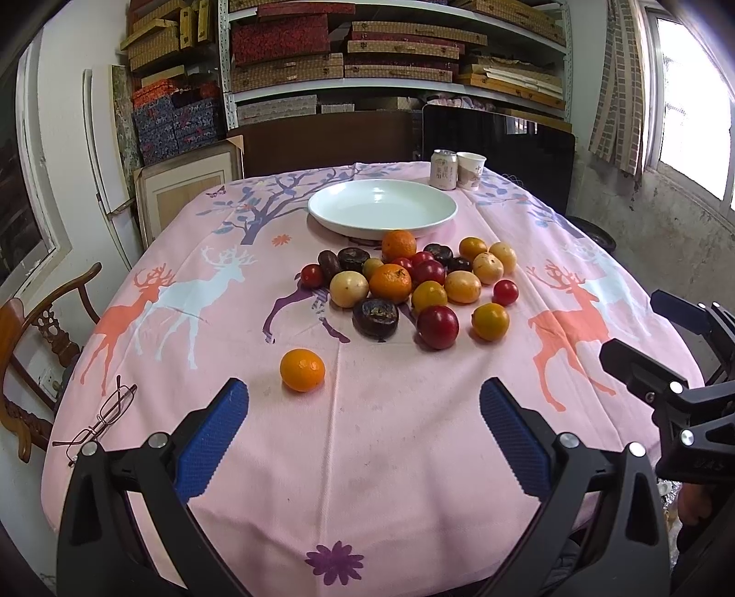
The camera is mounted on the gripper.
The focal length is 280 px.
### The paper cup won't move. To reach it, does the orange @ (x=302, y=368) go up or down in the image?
Up

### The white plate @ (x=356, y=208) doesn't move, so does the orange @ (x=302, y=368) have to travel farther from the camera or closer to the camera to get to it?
Farther

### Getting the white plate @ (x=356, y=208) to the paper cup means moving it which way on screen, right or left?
Right

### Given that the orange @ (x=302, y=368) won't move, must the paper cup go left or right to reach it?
Left

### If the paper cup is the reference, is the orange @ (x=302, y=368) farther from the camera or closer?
Closer

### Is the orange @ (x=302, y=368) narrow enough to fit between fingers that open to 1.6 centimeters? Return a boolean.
False

